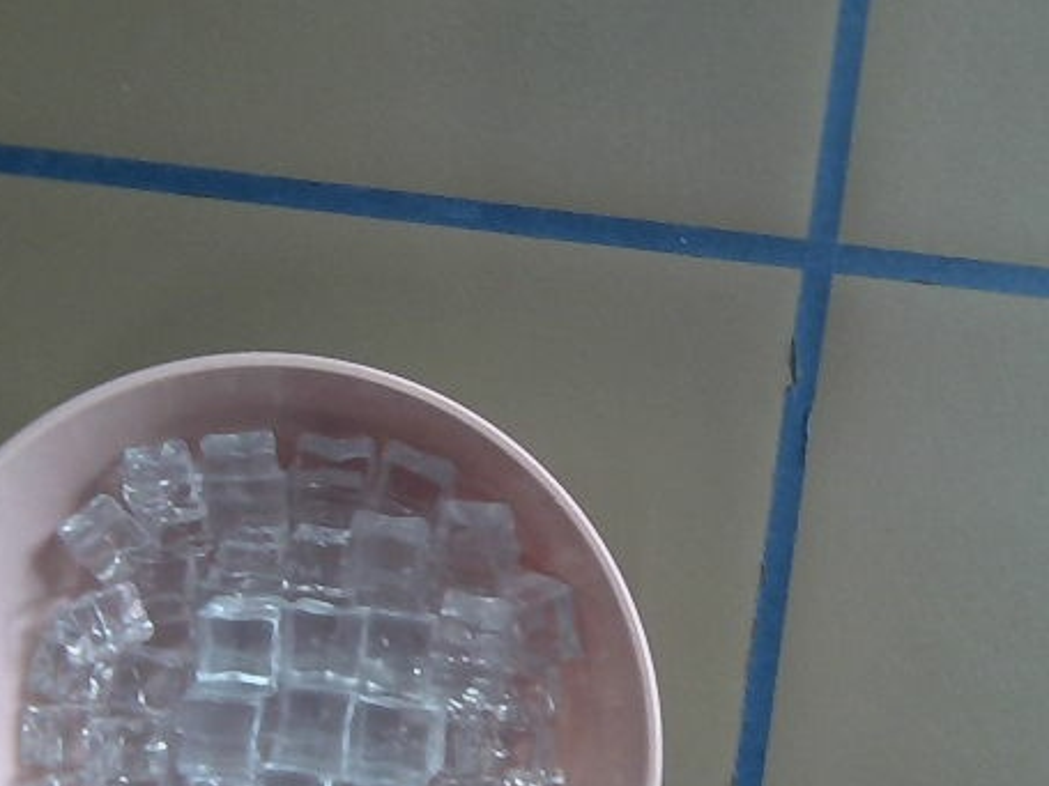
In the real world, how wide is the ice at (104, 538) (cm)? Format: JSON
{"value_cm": 2.2}
